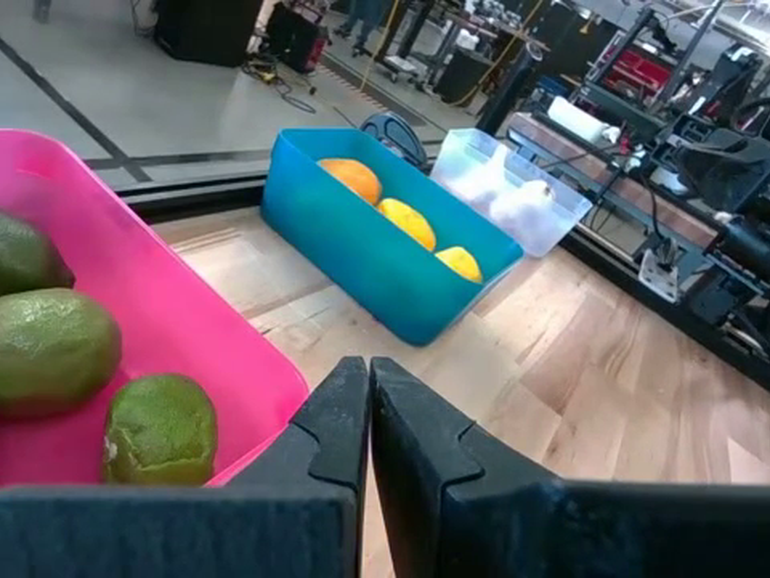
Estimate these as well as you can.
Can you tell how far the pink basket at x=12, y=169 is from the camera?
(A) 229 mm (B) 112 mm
A
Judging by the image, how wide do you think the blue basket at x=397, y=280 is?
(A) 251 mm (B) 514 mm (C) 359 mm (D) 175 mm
D
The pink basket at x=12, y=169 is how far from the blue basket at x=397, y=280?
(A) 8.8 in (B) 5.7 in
A
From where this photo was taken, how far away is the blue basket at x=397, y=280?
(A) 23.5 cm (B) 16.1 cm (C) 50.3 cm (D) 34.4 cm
D
